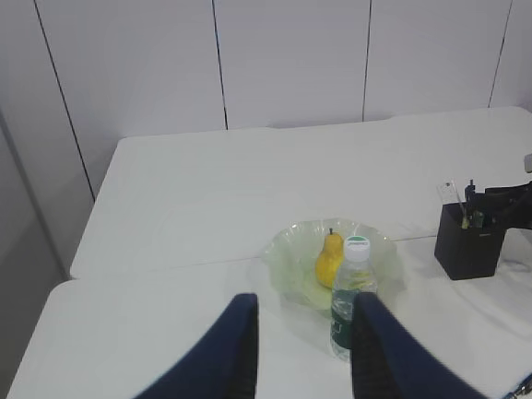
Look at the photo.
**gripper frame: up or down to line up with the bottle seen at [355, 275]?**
Shift down.

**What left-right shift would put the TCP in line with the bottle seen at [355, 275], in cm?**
Looks like 6.7 cm right.

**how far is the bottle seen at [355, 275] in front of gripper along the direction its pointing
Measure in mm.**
About 376 mm, forward only.

